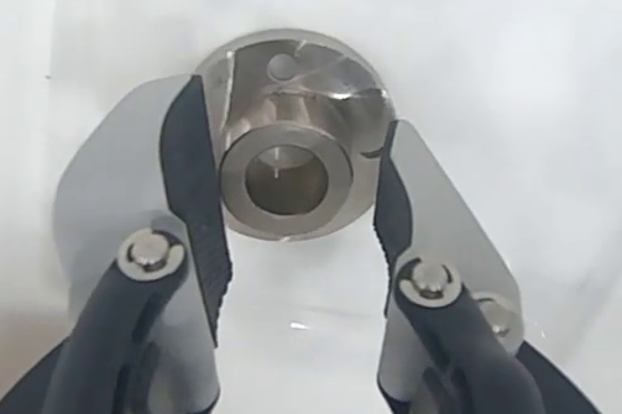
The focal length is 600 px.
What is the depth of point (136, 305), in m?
0.087
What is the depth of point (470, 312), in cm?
8.8
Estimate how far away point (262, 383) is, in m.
0.199
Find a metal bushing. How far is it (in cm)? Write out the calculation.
Pixel: (299, 115)
Endpoints: (284, 30), (322, 233)
Apparent span = sqrt((322 - 284)**2 + (233 - 30)**2) = 207 px
True span ~ 5.0 cm
Distance = focal length * true span / apparent span = 600 * 5.0 / 207 = 14.5 cm
